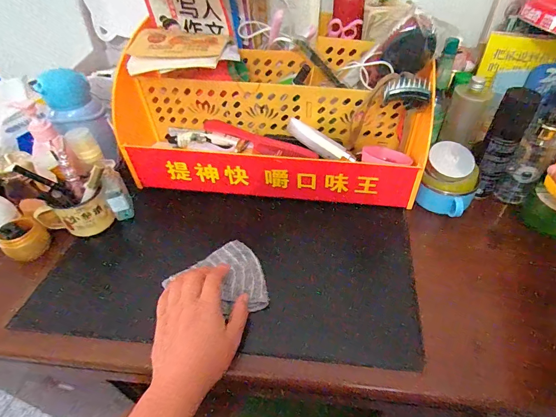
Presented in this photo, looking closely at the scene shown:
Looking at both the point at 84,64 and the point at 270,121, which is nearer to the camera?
the point at 270,121

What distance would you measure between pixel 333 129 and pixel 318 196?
0.421 ft

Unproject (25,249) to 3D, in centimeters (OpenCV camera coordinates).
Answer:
(-37.1, 6.0, 53.4)

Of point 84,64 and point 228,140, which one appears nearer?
point 228,140

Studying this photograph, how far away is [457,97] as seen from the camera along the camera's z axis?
1.772ft

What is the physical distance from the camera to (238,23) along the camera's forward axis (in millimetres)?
566

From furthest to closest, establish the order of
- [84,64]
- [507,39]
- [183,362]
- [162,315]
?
[84,64], [507,39], [162,315], [183,362]

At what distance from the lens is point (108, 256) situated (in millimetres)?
629

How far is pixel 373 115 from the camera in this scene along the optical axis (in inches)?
21.89

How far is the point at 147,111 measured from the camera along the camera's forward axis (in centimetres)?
61.2

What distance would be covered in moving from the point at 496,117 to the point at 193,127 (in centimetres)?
52.8

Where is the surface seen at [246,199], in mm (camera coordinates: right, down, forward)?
(-59, -19, 652)

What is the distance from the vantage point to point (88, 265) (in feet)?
2.008

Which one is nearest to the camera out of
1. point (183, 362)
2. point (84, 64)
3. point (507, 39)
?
point (183, 362)

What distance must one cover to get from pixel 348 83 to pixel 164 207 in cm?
41.4

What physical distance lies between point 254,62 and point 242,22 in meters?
0.065

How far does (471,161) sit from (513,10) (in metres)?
0.277

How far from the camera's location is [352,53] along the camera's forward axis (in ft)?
1.923

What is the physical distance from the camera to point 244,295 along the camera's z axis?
1.405 feet

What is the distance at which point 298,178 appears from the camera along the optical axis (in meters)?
0.554

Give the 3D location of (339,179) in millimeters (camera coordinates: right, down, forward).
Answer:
(105, -49, 543)

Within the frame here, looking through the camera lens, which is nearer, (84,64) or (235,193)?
(235,193)

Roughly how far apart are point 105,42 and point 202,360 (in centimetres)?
68.0
